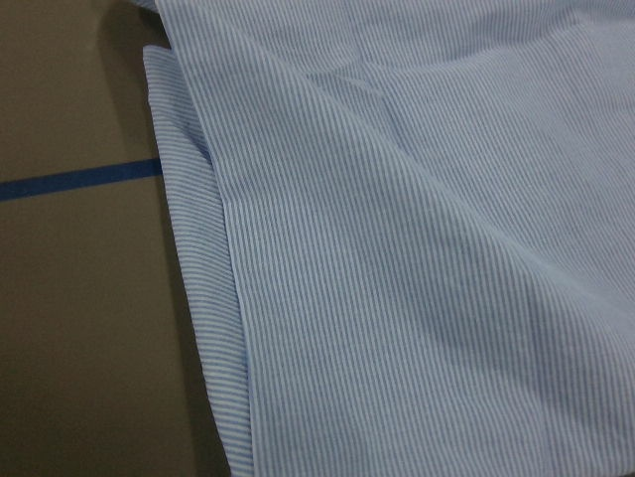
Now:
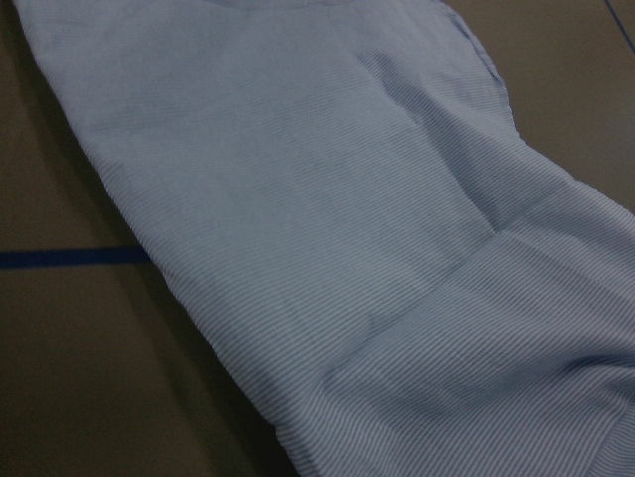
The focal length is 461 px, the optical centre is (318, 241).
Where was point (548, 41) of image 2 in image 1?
out of view
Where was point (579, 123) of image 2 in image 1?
out of view
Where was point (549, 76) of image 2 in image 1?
out of view
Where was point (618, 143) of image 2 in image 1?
out of view
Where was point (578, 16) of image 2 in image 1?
out of view
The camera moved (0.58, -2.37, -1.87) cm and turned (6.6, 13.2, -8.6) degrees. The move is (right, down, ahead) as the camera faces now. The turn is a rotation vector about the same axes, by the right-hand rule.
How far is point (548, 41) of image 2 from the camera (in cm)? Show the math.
Match in image 1: out of view, so can't triangulate
Estimated depth ≈ 52.8 cm
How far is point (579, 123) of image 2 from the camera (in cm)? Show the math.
Match in image 1: out of view, so can't triangulate
Estimated depth ≈ 48.4 cm
